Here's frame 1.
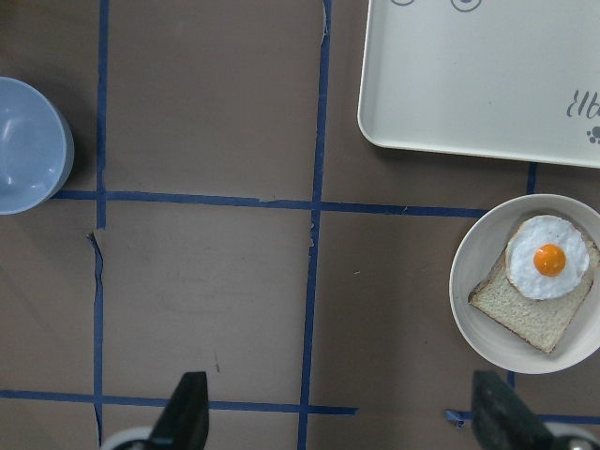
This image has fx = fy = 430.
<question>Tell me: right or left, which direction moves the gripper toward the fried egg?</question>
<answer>Right.</answer>
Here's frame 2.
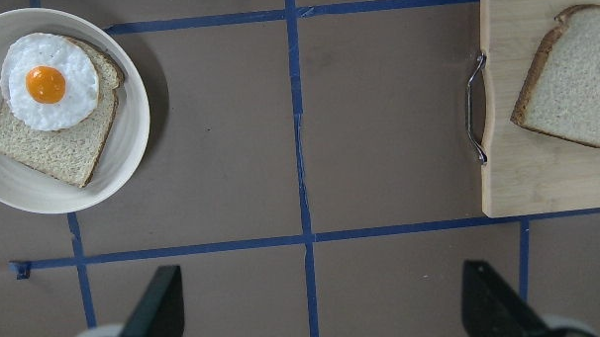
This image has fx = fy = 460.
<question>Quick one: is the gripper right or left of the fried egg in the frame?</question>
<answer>Right.</answer>
